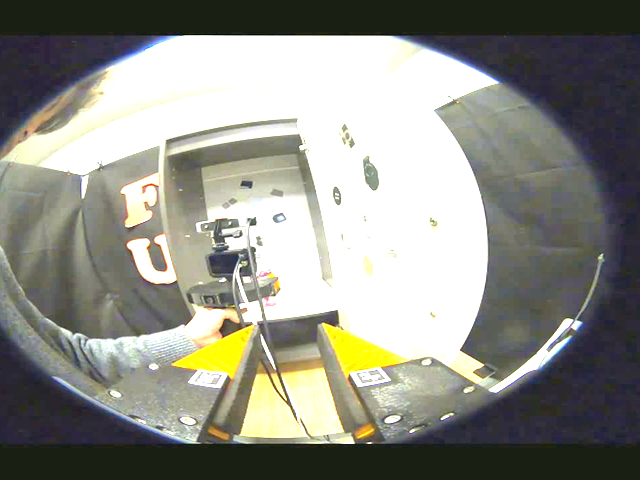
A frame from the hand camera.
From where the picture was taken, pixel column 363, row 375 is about 2.7 inches away.
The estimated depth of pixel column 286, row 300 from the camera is 25.7 inches.
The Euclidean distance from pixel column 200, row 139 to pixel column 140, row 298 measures 39.4 inches.
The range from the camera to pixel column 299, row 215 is 35.0 inches.
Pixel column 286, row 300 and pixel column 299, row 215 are 16.8 inches apart.
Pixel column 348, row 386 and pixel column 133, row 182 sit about 48.2 inches from each other.
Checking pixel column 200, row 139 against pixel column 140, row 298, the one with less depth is pixel column 200, row 139.
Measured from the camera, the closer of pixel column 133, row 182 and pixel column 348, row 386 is pixel column 348, row 386.
